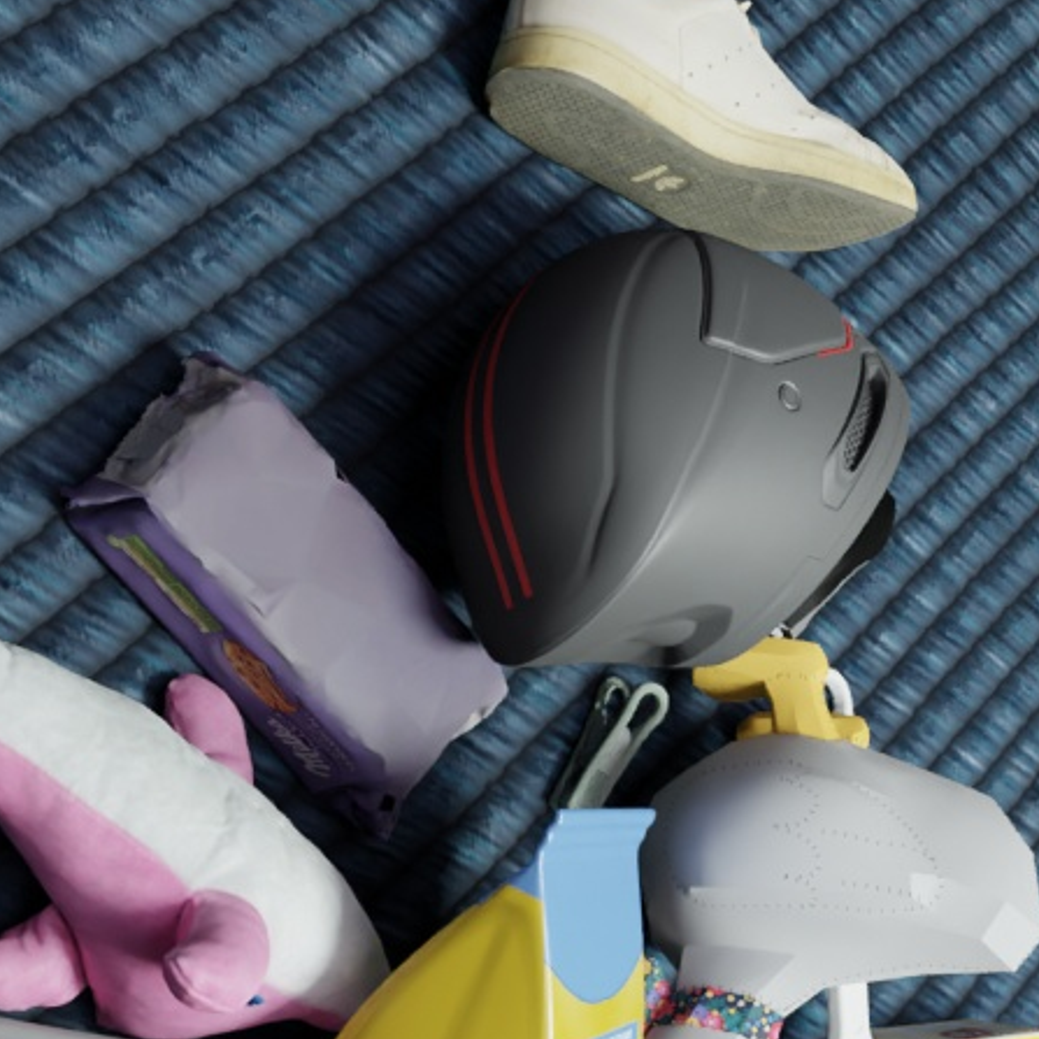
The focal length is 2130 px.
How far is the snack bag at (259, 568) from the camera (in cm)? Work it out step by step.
Opposite edges: (135, 422), (438, 760)
Actual span ≈ 18.9 cm
Span in pixels = sqrt((438 - 135)^2 + (760 - 422)^2) = 454 px
Distance = focal length * actual span / span in pixels = 2130 * 18.9 / 454 = 88.7 cm
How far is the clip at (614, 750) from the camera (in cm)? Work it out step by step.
Opposite edges: (642, 681), (588, 809)
Actual span ≈ 6.6 cm
Span in pixels = sqrt((642 - 588)^2 + (809 - 681)^2) = 139 px
Distance = focal length * actual span / span in pixels = 2130 * 6.6 / 139 = 101.1 cm
